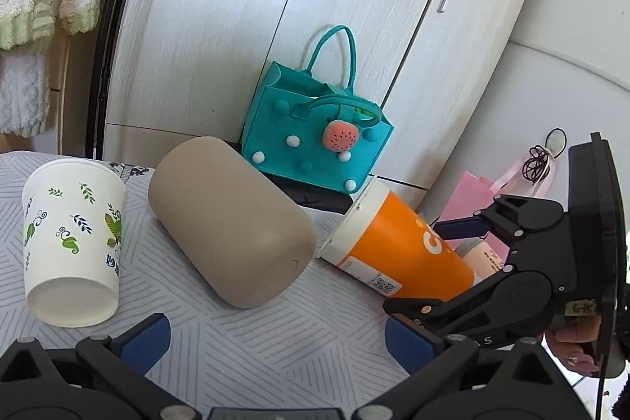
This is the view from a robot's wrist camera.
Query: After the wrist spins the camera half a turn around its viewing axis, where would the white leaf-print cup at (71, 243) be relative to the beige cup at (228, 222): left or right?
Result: right
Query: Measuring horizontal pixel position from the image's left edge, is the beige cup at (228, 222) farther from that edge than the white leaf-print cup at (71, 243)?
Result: yes
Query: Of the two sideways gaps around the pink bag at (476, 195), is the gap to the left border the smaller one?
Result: no
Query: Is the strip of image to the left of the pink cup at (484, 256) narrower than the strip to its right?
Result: no
